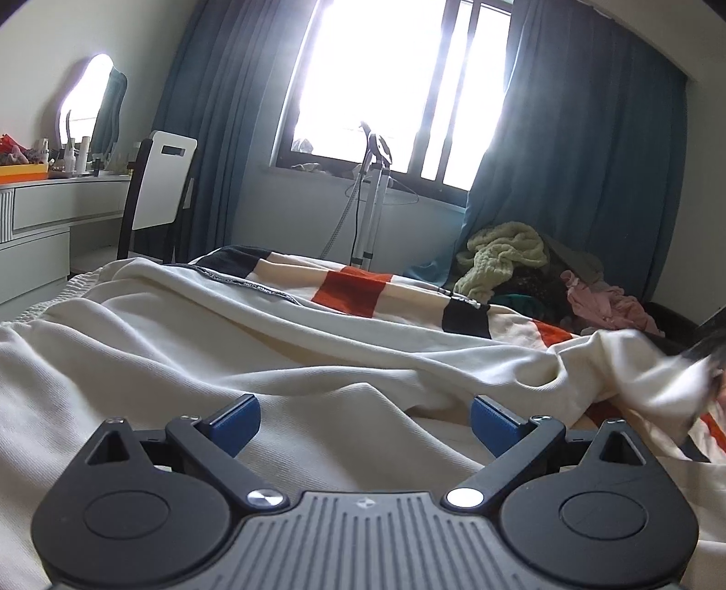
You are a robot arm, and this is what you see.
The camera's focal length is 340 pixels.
Q1. So which is further, the spot at pixel (118, 424) or the spot at pixel (229, 186)?
[A] the spot at pixel (118, 424)
[B] the spot at pixel (229, 186)
A1. [B]

Q2. what depth is the spot at pixel (316, 296) at
[A] 0.97 metres
[B] 0.28 metres
[C] 1.82 metres
[D] 0.52 metres
A2. [D]

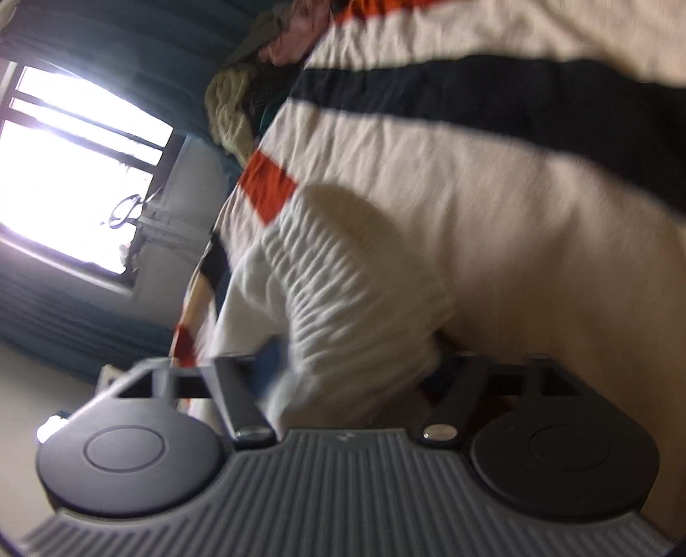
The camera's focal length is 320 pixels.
Q3. So which is further, the spot at pixel (147, 35) or the spot at pixel (540, 184)?
[A] the spot at pixel (147, 35)
[B] the spot at pixel (540, 184)
A3. [A]

Q4. what depth is the spot at pixel (537, 421) at
[A] 0.10 metres
[B] 0.05 metres
[C] 0.19 metres
A4. [B]

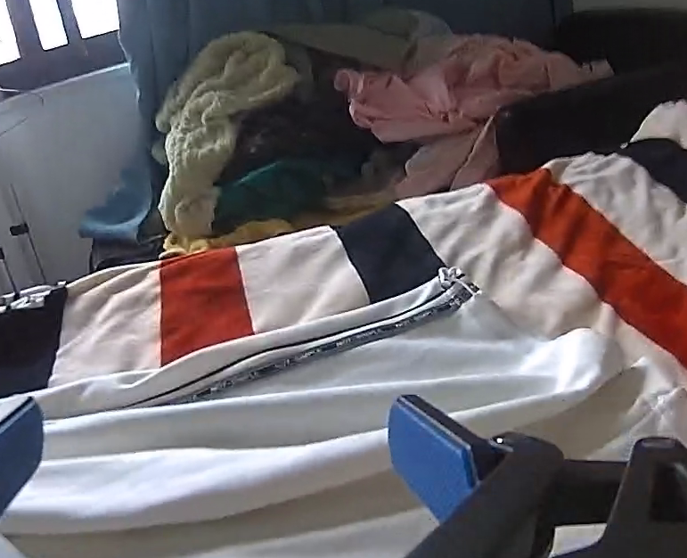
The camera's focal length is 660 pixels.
Q5. So which is further, the spot at pixel (683, 5) or the spot at pixel (253, 470)?
[A] the spot at pixel (683, 5)
[B] the spot at pixel (253, 470)
A5. [A]

Q6. what depth is the spot at pixel (272, 298) at
[A] 0.35 metres
[B] 0.19 metres
[C] 0.65 metres
A6. [C]

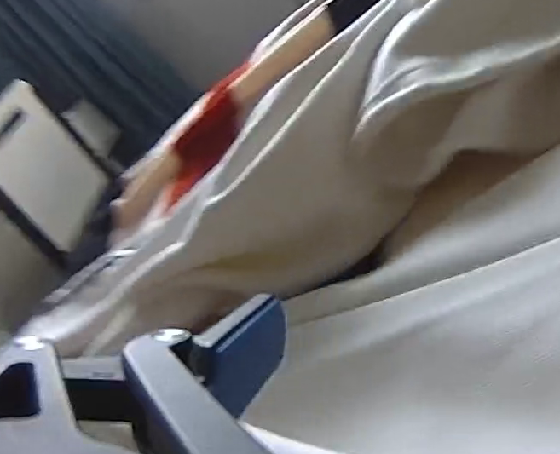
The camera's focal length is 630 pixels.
Q7. So which is further, the spot at pixel (271, 176) or the spot at pixel (539, 66)?
[A] the spot at pixel (271, 176)
[B] the spot at pixel (539, 66)
A7. [A]

Q8. what depth is the spot at pixel (78, 393) at
[A] 0.09 metres
[B] 0.06 metres
A8. [A]

